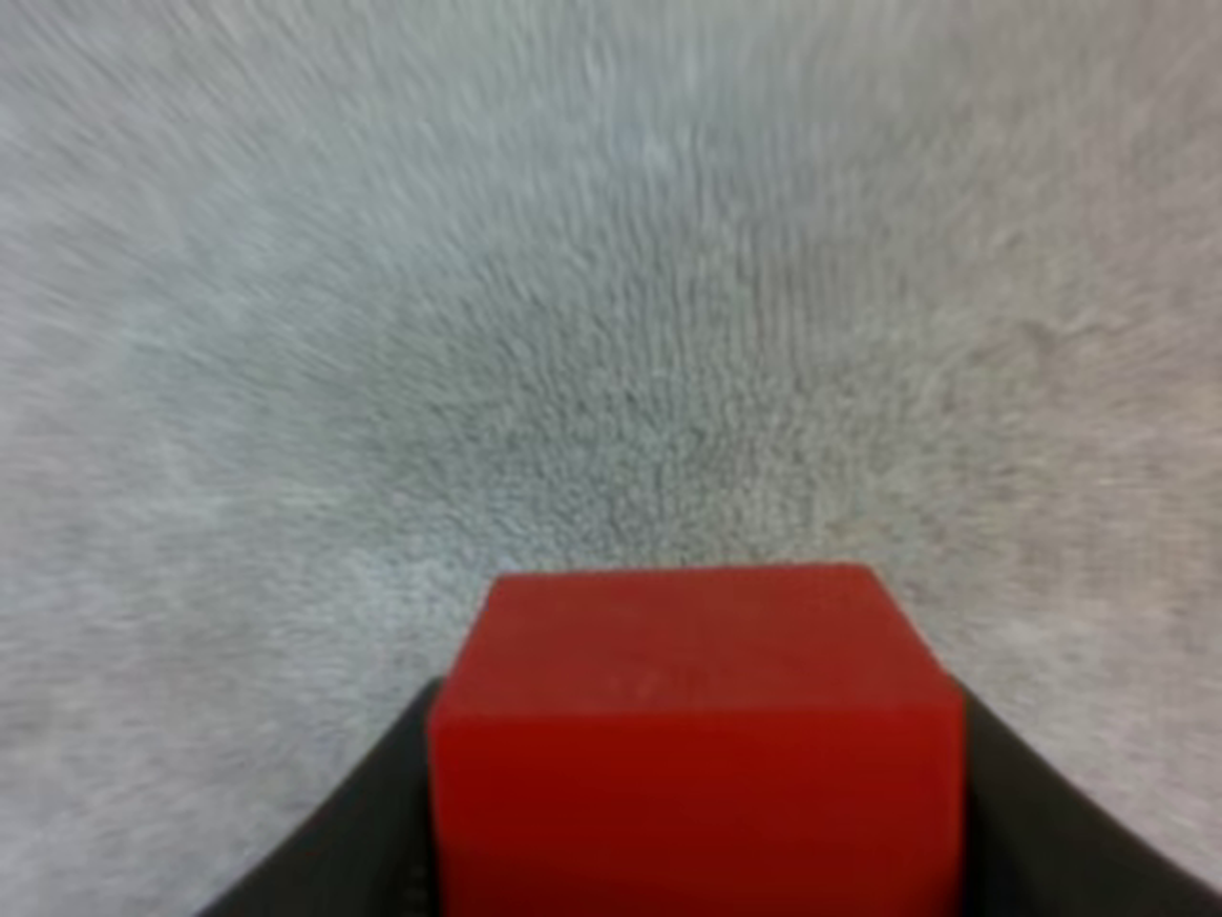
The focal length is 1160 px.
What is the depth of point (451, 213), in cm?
15.5
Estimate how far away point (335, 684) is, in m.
0.171
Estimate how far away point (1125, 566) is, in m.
0.168
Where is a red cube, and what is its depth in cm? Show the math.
Location: (669, 744)
Opposite edges: (430, 741), (963, 741)
Span in pixels = 963 - 430 = 533 px
Physical span ~ 4.2 cm
Depth = focal length * physical span / span in pixels = 1160 * 4.2 / 533 = 9.1 cm
